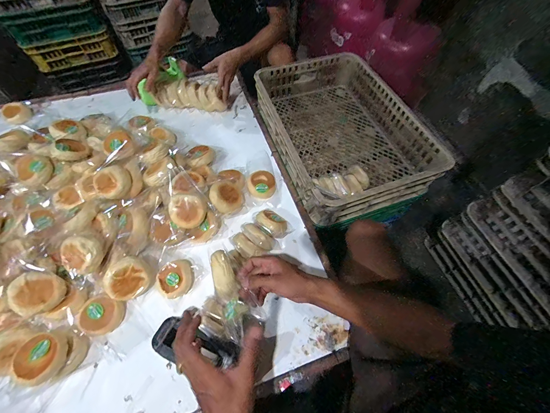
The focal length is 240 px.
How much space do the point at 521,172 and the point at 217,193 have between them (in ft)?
2.422

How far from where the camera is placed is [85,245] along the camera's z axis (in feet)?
1.792

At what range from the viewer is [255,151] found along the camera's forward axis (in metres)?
0.803

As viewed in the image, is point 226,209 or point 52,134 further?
point 52,134

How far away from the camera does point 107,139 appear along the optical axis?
724 mm

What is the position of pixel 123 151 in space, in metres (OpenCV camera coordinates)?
(-0.435, -0.157, 0.701)

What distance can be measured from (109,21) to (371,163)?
1.515 meters

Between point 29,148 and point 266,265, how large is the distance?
0.801 m

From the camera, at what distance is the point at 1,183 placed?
2.305ft

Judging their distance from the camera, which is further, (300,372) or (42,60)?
(42,60)

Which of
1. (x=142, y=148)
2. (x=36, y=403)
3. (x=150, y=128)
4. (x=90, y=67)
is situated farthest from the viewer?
(x=90, y=67)

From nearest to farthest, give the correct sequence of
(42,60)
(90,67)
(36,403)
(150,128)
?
(36,403) → (150,128) → (42,60) → (90,67)

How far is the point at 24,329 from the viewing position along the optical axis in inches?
21.70

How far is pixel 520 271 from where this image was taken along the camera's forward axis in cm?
66.9

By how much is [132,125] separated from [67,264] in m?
0.491

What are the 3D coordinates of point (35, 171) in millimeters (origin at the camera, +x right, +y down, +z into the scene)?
(-643, -93, 654)

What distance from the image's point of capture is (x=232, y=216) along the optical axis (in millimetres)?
713

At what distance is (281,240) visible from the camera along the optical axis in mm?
690

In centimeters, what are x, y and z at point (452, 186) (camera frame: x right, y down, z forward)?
(51.0, -5.8, 70.1)

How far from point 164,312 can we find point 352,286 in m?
0.466

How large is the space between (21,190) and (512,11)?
106.1 centimetres

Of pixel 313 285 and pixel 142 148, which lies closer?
pixel 313 285

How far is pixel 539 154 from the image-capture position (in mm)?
515
